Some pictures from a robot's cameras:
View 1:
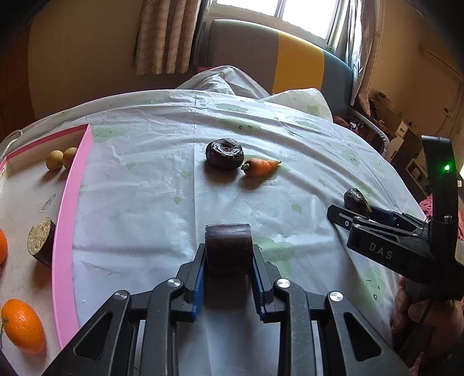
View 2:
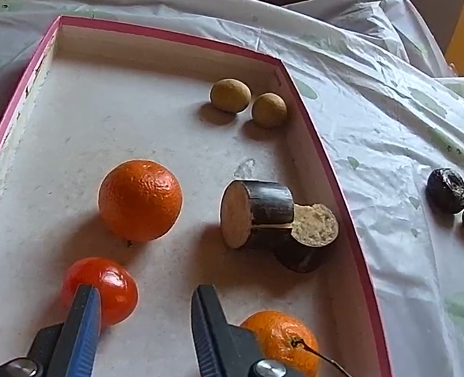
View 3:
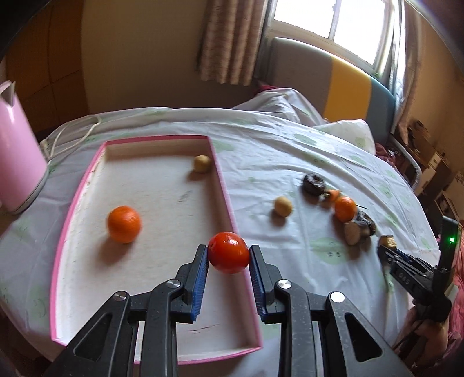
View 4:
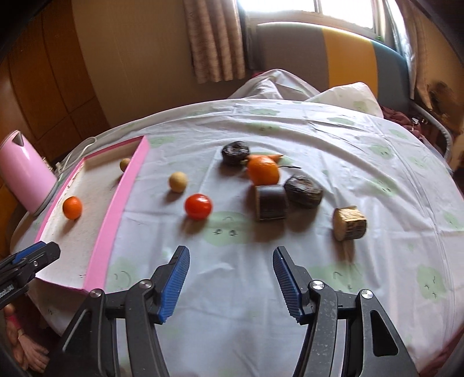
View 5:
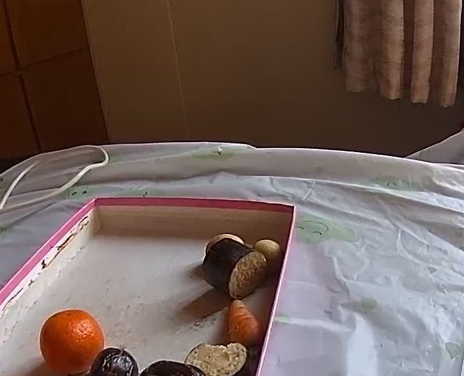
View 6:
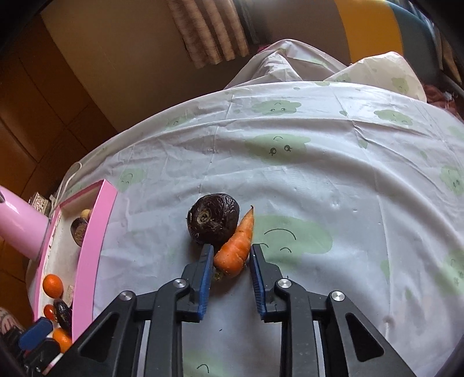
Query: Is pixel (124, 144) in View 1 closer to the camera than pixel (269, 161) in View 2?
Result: yes
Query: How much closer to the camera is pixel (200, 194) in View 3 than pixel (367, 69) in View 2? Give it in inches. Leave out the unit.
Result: 8.2
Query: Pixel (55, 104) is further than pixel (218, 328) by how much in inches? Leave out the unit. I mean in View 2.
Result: 5.4
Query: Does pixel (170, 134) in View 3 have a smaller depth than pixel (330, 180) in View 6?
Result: no
